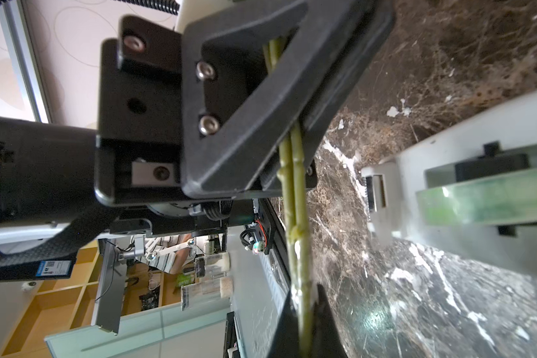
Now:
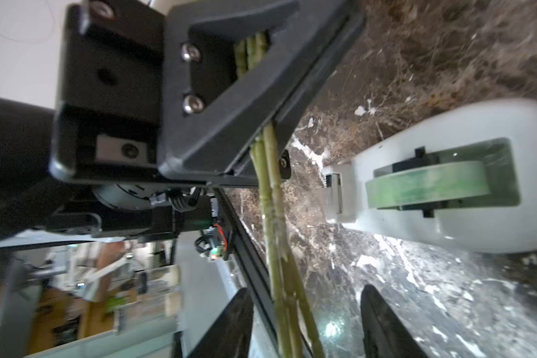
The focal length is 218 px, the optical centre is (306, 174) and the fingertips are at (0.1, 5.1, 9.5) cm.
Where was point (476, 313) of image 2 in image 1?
[532, 355]
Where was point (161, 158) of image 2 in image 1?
[183, 180]
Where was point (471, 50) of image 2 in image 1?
[532, 35]
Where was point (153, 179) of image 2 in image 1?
[183, 197]
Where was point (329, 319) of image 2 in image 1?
[363, 327]
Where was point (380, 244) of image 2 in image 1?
[416, 259]
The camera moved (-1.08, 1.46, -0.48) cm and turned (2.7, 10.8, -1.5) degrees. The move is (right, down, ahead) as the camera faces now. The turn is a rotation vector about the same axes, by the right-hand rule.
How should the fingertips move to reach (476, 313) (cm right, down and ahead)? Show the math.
Same point in image 1: (532, 355)
Lens distortion: small
With the camera's turn undone = (532, 355) rotated by (-2.7, -10.8, 1.5) degrees = (462, 348)
Disparity in y = 348 − 313 = 35 px
Pixels from centre = 348 − 174 = 174 px
Depth = (focal length × move down − pixels from centre × move ahead) / disparity = (218 × 1.46 − 174 × (-0.48)) / 35 = (318.28 − (-83.52)) / 35 = 401.8 / 35 = 11.5 cm
Right of the camera ≈ 9.0 cm
Down from the camera ≈ 6.9 cm
Offset = (right, down, depth) − fingertips = (9.0, 6.9, 11.5) − (0.1, 5.1, 9.5) = (8.9, 1.8, 2.0) cm
Is that point where the fingertips would close? no
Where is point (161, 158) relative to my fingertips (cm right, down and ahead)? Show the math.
Same point in image 1: (183, 180)
Lens distortion: small
With the camera's turn undone = (183, 180) rotated by (-2.7, -10.8, 1.5) degrees = (121, 188)
Disparity in x = 121 − 161 = -40 px
Pixels from centre = 121 − 306 = -185 px
Depth = (focal length × move right − pixels from centre × move ahead) / disparity = (218 × (-1.08) − (-185) × (-0.48)) / (-40) = (-235.44 − 88.8) / (-40) = -324.24 / (-40) = 8.1 cm
Right of the camera = (x − centre x) × depth / focal length = (161 − 306) × 8.1 / 218 = -5.4 cm
Down from the camera = (y − centre y) × depth / focal length = (158 − 174) × 8.1 / 218 = -0.6 cm
Offset = (right, down, depth) − fingertips = (-5.4, -0.6, 8.1) − (0.1, 5.1, 9.5) = (-5.5, -5.7, -1.4) cm
Is that point where the fingertips would close? no
